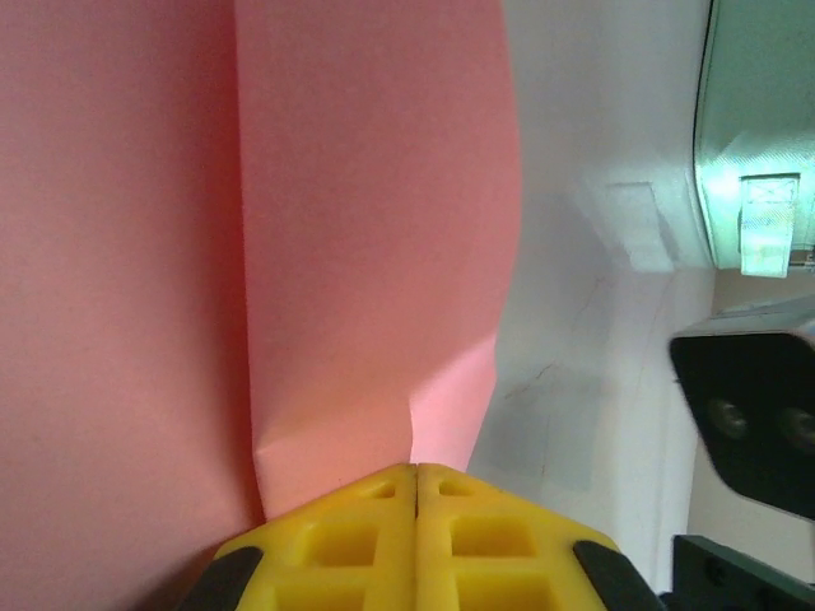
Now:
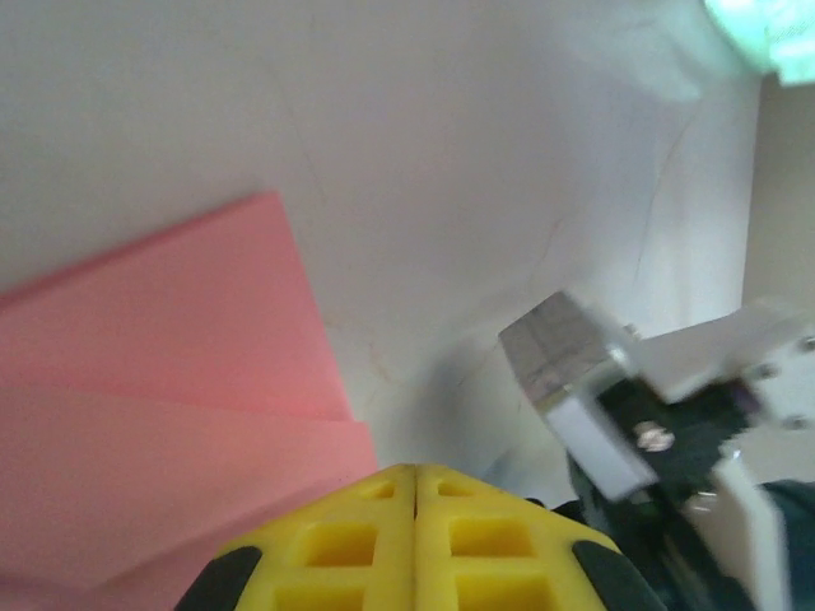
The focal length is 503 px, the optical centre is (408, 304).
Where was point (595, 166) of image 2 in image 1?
[628, 247]
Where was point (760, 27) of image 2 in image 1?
[736, 212]
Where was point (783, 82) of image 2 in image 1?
[743, 271]
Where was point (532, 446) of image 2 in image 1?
hidden
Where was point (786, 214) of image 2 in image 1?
hidden
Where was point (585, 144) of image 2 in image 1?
[625, 220]
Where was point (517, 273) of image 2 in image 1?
[568, 303]
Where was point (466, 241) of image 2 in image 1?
[541, 230]
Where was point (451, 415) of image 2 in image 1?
[492, 428]
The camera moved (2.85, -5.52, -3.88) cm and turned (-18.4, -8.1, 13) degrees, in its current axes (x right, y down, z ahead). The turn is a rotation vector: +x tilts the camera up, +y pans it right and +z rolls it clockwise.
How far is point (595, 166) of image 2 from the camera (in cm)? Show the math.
Match in image 1: (628, 247)
Lens distortion: small
Without the rotation = (628, 247) rotated by (18.4, 8.1, -13) degrees = (708, -10)
Disparity in y = -10 - 166 = -176 px
Pixels from centre = -10 - 304 = -314 px
Depth = (focal length * move down - pixels from centre * move ahead) / disparity = (503 * (-5.52) - (-314) * (-3.88)) / (-176) = (-2776.56 - 1218.32) / (-176) = -3994.88 / (-176) = 22.7 cm
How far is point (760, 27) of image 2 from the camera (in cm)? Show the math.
Match in image 1: (736, 212)
Lens distortion: small
Without the rotation = (736, 212) rotated by (18.4, 8.1, -13) degrees = (855, -104)
Disparity in y = -104 - 27 = -131 px
Pixels from centre = -104 - 304 = -408 px
Depth = (focal length * move down - pixels from centre * move ahead) / disparity = (503 * (-5.52) - (-408) * (-3.88)) / (-131) = (-2776.56 - 1583.04) / (-131) = -4359.6 / (-131) = 33.3 cm
